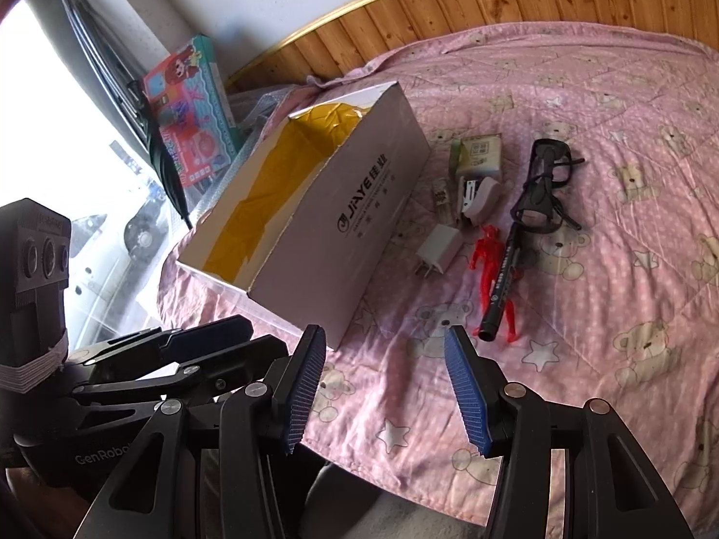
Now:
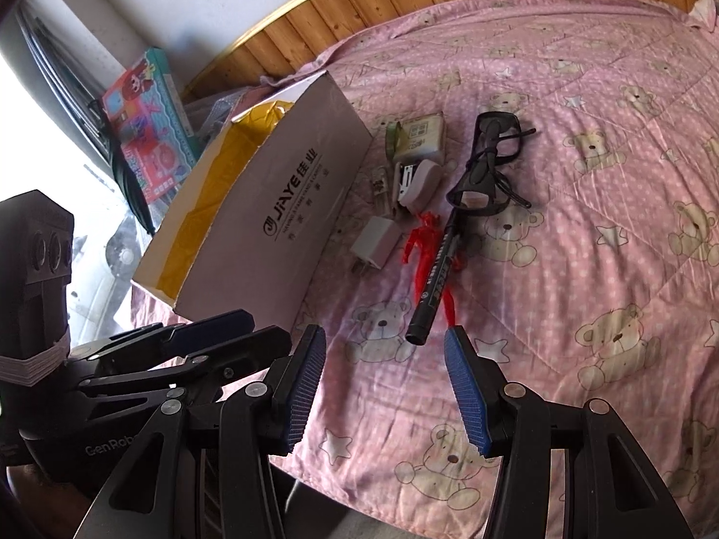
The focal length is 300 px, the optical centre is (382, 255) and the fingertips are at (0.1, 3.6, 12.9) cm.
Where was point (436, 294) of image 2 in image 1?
[504, 298]
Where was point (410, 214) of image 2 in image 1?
[472, 226]
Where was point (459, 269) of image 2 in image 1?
[517, 279]
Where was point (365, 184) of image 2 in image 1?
[426, 193]
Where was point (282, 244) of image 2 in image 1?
[352, 241]
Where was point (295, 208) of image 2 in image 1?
[366, 208]
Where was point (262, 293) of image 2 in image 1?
[328, 286]
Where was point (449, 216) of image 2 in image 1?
[510, 231]
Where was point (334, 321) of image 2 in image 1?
[396, 319]
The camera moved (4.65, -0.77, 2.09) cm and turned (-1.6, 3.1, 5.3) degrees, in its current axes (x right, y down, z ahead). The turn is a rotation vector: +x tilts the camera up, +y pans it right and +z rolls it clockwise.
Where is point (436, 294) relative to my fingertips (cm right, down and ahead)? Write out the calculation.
Same point in image 1: (504, 298)
Lens distortion: too large to triangulate
Depth by eye ≈ 19.4 cm
Right of the camera = (x - centre x) × depth / focal length = (436 - 382) × 19.4 / 300 = 3.5 cm
Down from the camera = (y - centre y) × depth / focal length = (294 - 255) × 19.4 / 300 = 2.5 cm
Offset = (right, down, depth) - fingertips = (3.5, 2.5, 19.4) - (0.1, 3.6, 12.9) = (3.4, -1.1, 6.5) cm
Between the fingers? no
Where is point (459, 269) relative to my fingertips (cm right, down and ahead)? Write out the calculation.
Same point in image 1: (517, 279)
Lens distortion: too large to triangulate
Depth by eye ≈ 23.3 cm
Right of the camera ≈ 6.2 cm
Down from the camera ≈ 1.1 cm
Offset = (right, down, depth) - fingertips = (6.2, 1.1, 23.3) - (0.1, 3.6, 12.9) = (6.1, -2.5, 10.4) cm
Between the fingers? no
